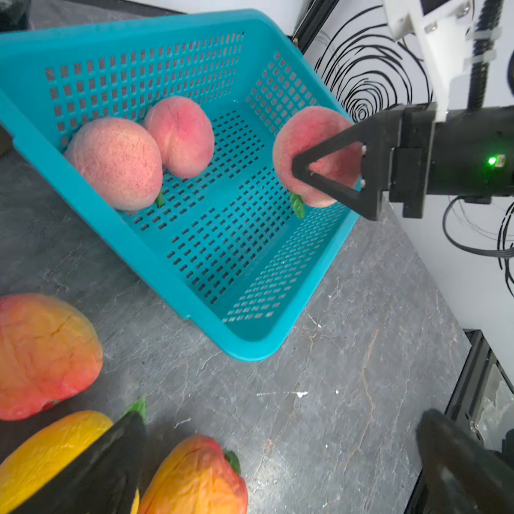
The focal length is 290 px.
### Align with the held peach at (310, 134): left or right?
Right, judging by the image.

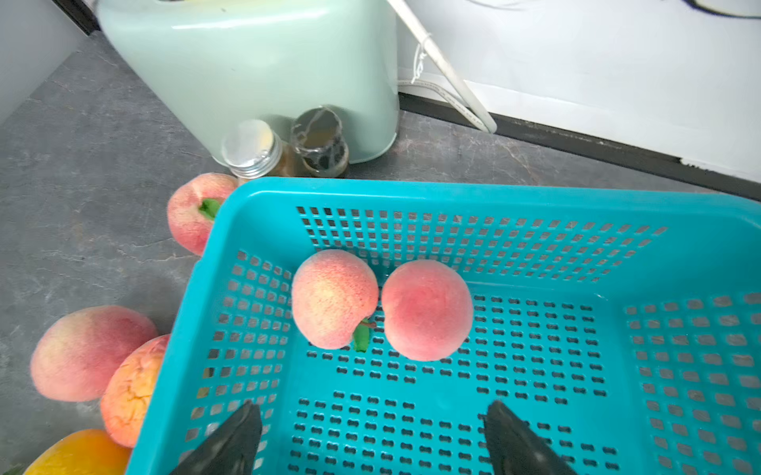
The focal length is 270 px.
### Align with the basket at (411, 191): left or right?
Right, judging by the image.

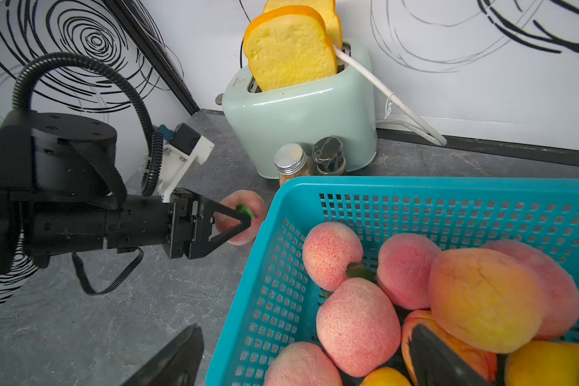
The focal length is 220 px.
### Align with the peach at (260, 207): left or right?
Left, judging by the image.

